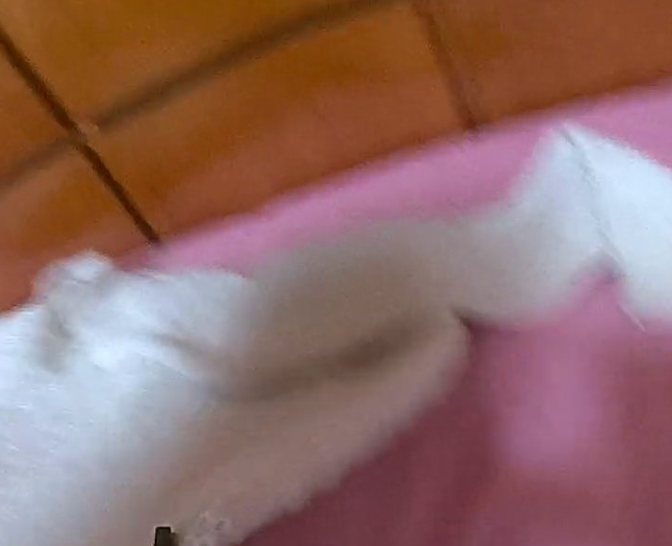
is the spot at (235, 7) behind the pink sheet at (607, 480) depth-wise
yep

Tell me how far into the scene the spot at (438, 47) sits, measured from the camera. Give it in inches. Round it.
20 inches

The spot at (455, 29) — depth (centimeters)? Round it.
50 centimeters

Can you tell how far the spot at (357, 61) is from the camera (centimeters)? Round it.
52 centimeters

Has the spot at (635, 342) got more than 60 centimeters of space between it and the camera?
nope

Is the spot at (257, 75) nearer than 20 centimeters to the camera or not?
nope

